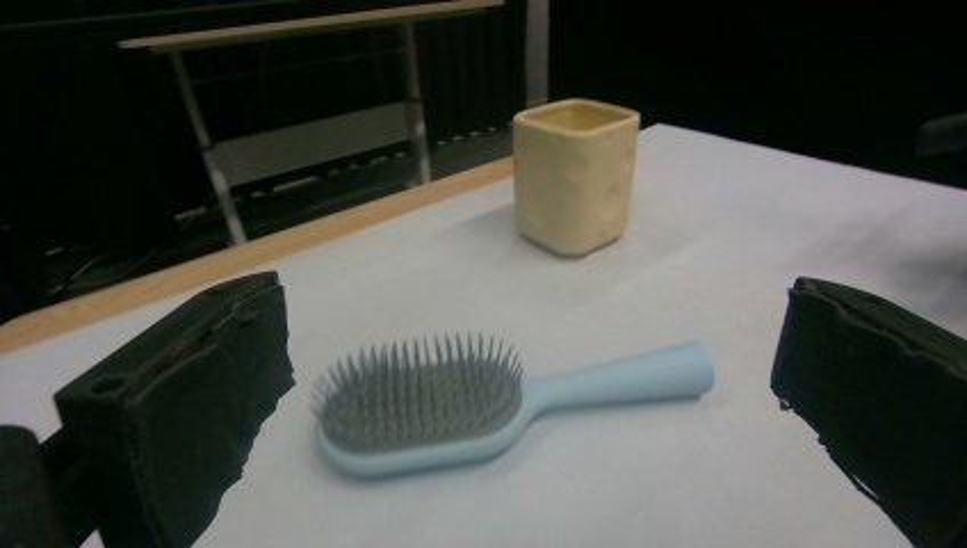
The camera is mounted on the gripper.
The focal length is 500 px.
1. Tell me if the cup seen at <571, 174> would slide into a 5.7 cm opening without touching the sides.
No.
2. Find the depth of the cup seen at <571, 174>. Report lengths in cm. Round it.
38 cm.
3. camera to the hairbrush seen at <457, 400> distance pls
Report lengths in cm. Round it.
26 cm.
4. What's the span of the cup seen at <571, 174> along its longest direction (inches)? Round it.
6 in.
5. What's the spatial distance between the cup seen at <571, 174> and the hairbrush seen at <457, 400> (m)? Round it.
0.21 m.
